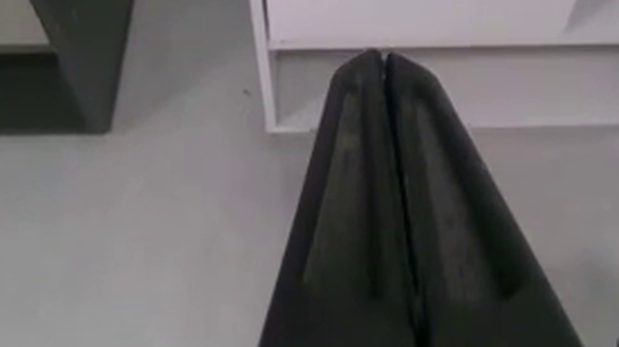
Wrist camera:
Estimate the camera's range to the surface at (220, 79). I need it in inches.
about 32.1 inches

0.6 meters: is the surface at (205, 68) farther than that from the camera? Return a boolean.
true

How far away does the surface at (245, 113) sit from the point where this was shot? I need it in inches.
about 31.5 inches

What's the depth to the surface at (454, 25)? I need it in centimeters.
about 64.4 centimeters

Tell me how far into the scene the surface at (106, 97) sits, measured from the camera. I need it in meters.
about 0.774 meters

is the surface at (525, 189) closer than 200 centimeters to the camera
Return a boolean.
true

